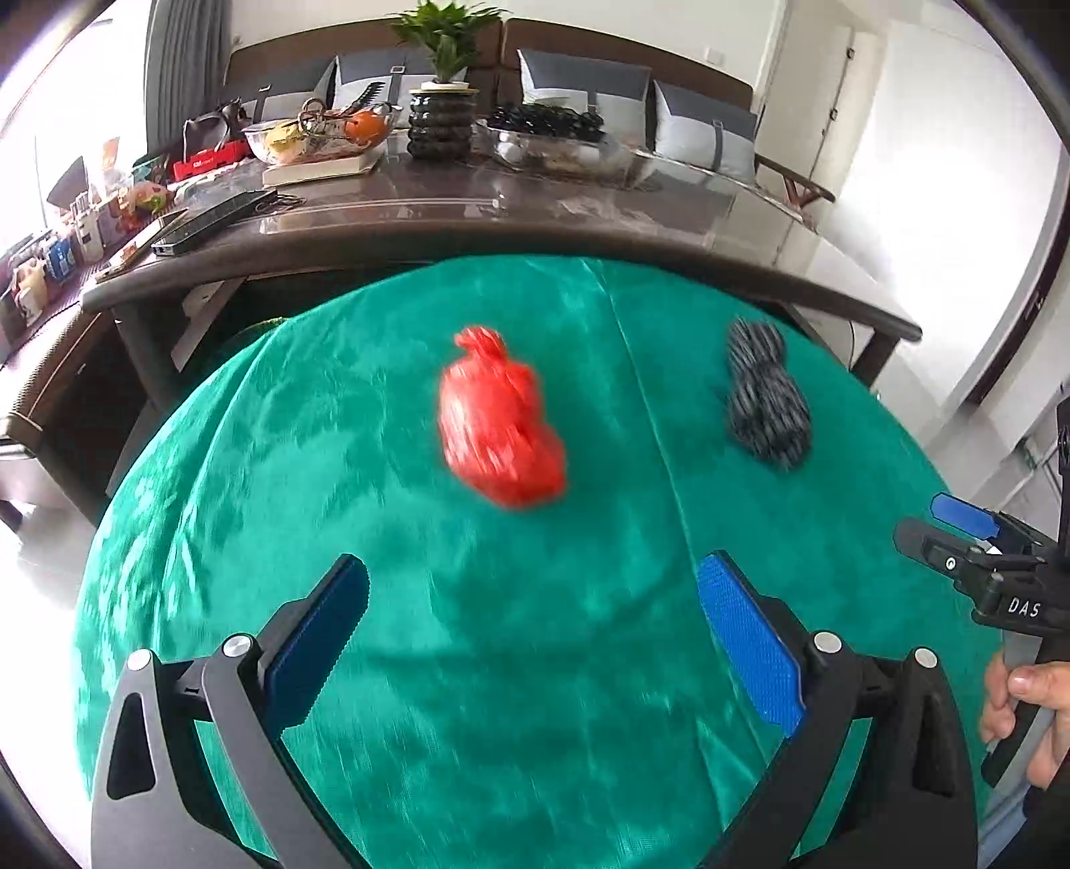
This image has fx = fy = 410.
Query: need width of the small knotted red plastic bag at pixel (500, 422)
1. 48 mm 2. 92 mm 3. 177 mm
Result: 1.
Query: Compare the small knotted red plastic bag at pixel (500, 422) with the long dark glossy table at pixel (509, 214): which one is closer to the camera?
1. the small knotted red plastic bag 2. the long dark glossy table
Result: 1.
